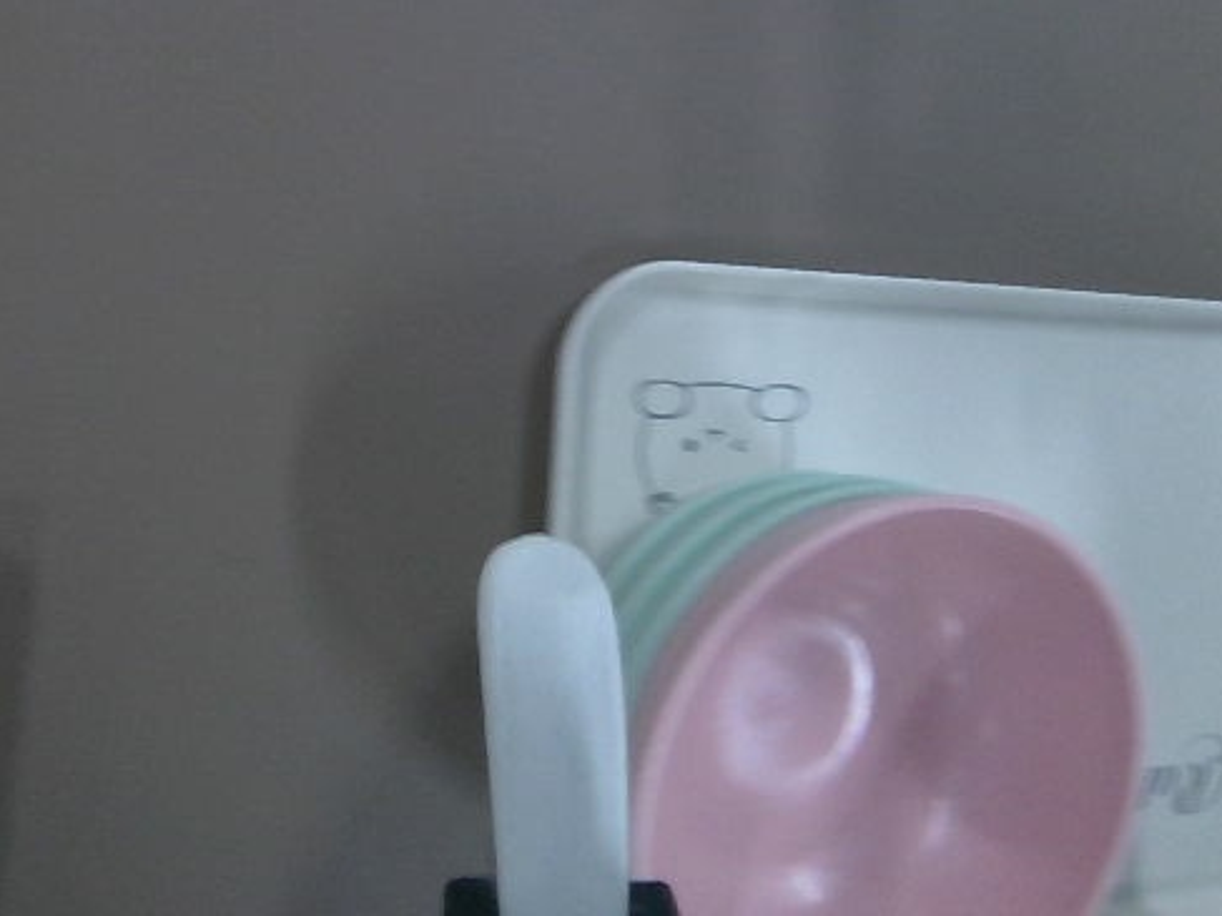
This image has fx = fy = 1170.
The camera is 0.328 meters above the table.
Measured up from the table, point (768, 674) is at 0.032 meters.
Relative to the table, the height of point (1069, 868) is 0.080 meters.
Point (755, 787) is 0.030 meters above the table.
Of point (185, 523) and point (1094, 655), point (185, 523) is lower.
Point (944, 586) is 0.070 meters above the table.
